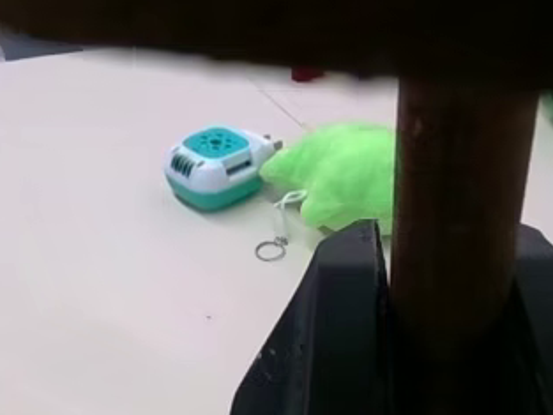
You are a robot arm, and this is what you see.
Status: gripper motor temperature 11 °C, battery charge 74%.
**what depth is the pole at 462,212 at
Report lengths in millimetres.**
63

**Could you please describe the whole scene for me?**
A small white and teal plastic device sits on a pale surface next to a bright green plush-looking item with a metal ring attached by a white cord. A brown cylindrical object and dark gripper parts fill much of the right side, and a dark blurry shape runs across the top. A bit of something red is partly visible behind them.

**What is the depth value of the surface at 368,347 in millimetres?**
66

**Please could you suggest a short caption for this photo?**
Plastic device and green plush on a pale surface

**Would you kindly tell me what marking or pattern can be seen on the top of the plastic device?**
Its teal top has a round pattern of dark holes or spots.

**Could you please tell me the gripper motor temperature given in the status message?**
The gripper motor temperature is 11 °C.

